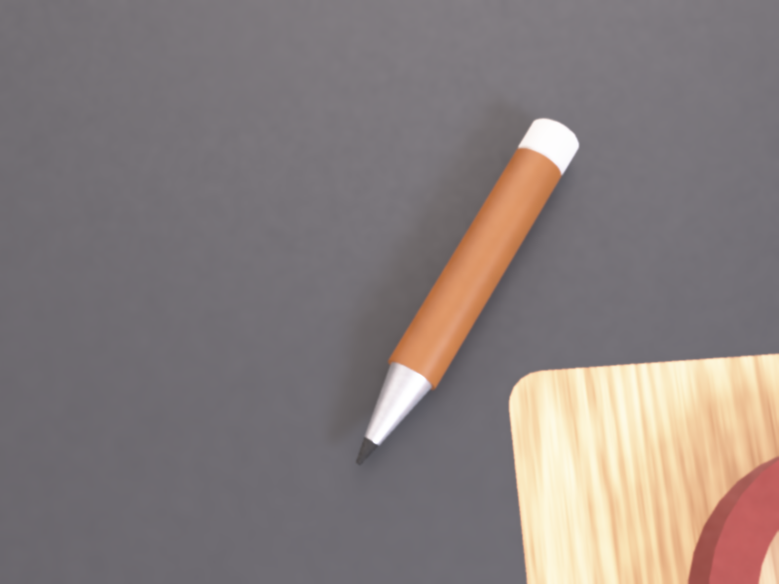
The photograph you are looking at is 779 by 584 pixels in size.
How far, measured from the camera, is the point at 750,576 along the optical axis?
0.324m

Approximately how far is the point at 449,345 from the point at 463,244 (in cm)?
3.4

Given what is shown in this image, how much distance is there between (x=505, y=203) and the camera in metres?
0.363

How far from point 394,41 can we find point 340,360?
11.8 centimetres

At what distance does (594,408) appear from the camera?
36.2 cm

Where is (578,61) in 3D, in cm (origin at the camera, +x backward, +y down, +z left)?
(-39.6, -8.2, -6.7)

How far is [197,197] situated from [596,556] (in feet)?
0.579

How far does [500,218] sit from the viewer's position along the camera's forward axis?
0.361 m

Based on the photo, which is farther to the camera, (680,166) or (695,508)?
(680,166)

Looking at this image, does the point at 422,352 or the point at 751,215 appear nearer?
the point at 422,352

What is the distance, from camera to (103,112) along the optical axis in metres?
0.390

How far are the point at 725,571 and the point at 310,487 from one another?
12.8cm

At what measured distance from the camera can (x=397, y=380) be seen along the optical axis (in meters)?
0.349

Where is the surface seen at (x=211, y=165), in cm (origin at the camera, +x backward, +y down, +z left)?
(-38.5, -4.3, 6.1)

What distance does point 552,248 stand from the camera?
0.377 metres

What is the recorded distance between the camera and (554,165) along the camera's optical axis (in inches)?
14.51

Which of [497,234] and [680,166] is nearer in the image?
[497,234]

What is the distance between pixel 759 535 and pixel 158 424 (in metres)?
0.188

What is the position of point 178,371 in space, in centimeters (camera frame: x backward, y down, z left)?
(-36.5, 2.6, 6.9)

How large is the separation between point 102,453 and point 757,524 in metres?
0.202

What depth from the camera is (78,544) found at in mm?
350
